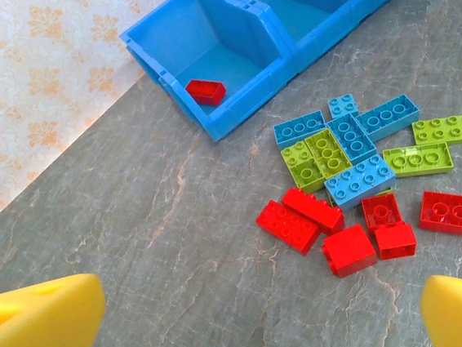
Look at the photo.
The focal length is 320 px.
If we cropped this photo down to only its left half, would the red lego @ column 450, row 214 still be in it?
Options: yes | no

no

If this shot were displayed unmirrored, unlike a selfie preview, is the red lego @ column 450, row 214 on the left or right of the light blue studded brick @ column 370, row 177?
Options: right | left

right

